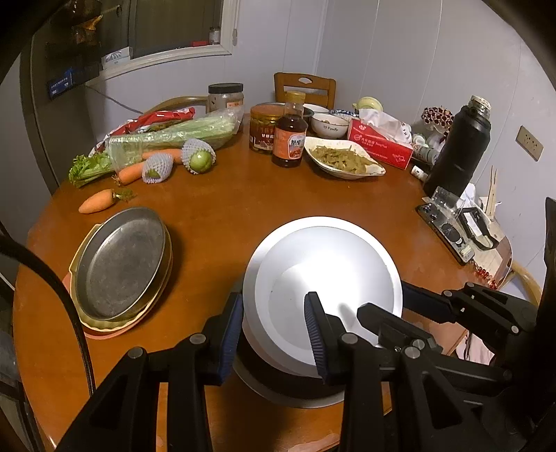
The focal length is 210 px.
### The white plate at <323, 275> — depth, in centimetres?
Somewhere near 17.4 cm.

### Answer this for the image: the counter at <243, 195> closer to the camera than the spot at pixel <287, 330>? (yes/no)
No

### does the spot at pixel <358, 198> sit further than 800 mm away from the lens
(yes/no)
No

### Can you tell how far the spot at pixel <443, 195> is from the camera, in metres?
0.360 m from the camera.

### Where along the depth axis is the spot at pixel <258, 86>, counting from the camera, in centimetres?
Roughly 112.5 cm.

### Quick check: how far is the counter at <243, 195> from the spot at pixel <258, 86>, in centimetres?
Straight line: 123.9 cm.

